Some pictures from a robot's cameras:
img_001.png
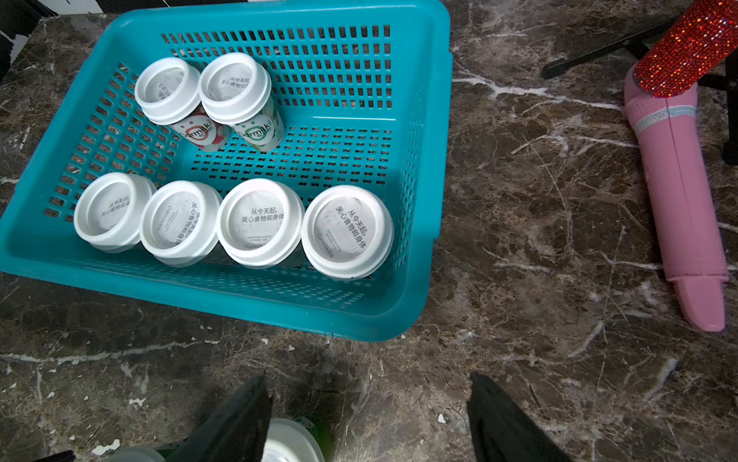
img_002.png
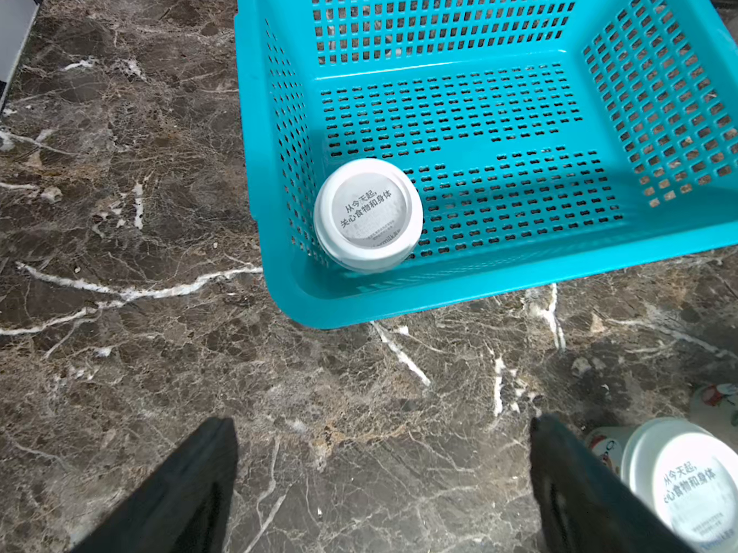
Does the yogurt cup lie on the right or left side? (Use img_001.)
left
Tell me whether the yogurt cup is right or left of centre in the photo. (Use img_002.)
right
